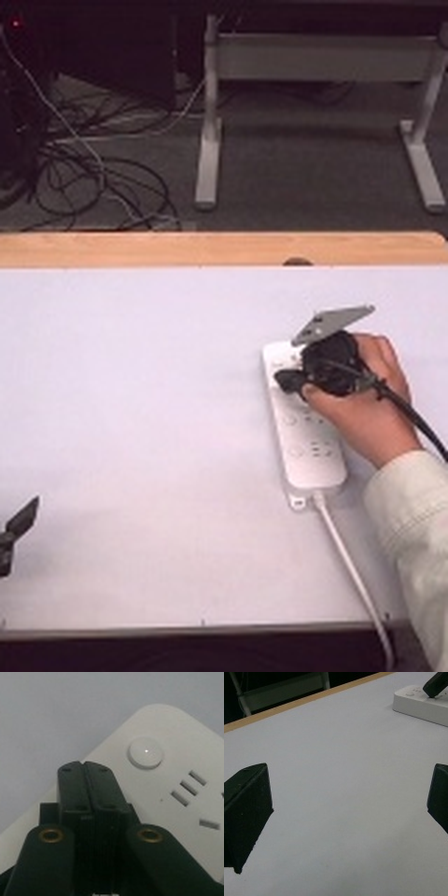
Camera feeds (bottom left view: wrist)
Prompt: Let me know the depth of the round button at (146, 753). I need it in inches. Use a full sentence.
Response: From where the picture was taken, the round button at (146, 753) is about 5.1 in away.

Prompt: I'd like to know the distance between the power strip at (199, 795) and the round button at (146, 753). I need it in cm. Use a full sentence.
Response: The distance separating the power strip at (199, 795) and the round button at (146, 753) is roughly 2.6 cm.

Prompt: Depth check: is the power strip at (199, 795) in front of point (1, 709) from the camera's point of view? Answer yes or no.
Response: Yes

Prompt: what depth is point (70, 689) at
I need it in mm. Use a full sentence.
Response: Seen from the camera, point (70, 689) lies at a depth of 177 mm.

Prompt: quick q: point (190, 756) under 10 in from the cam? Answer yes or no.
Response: Yes

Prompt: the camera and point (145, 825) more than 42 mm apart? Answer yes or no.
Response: Yes

